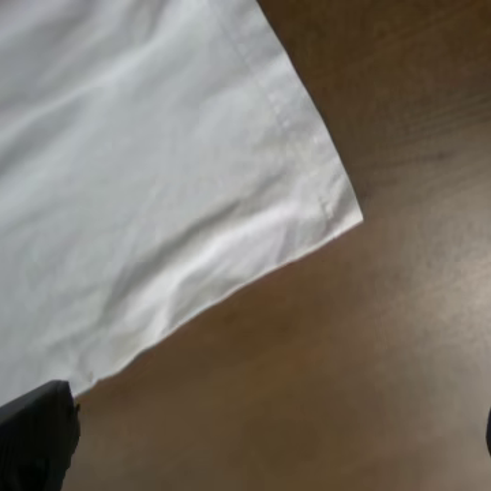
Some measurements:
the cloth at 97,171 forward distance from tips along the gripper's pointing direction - 15.8 cm
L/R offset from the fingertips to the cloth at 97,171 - 10.0 cm left
